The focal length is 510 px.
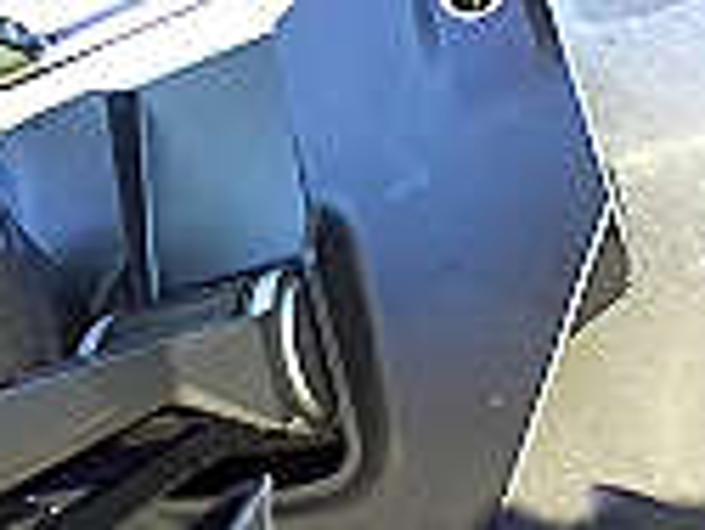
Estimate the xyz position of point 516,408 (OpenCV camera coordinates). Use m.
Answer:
(0.121, 0.107, 0.375)

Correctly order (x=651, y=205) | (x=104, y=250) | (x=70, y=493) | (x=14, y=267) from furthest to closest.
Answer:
(x=651, y=205) > (x=104, y=250) > (x=14, y=267) > (x=70, y=493)

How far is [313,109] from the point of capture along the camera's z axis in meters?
0.450

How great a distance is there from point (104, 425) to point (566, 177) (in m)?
0.343

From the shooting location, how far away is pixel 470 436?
381 millimetres

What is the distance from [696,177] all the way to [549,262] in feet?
1.200

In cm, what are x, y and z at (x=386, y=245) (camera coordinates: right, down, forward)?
(2.8, -1.6, 41.5)

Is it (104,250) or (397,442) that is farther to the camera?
(104,250)

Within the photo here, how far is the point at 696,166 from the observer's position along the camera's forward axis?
23.84 inches

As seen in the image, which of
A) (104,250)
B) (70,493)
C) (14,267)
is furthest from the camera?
(104,250)

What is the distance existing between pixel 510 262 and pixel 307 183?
18.3cm

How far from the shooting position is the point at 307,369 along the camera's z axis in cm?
35.9

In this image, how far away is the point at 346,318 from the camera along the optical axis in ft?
1.350

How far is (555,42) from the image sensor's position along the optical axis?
1.278 ft

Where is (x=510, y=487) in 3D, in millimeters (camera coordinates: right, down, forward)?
(113, 160, 362)

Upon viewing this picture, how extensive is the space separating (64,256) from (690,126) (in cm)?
73.0

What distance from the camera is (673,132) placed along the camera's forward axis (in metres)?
0.610

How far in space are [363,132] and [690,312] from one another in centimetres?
46.3

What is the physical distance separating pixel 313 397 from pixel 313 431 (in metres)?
0.028

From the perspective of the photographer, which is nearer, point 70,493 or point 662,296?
point 70,493

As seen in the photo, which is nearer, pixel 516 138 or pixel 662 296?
pixel 516 138

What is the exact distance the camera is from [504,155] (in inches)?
15.63

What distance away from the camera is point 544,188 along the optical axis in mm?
387
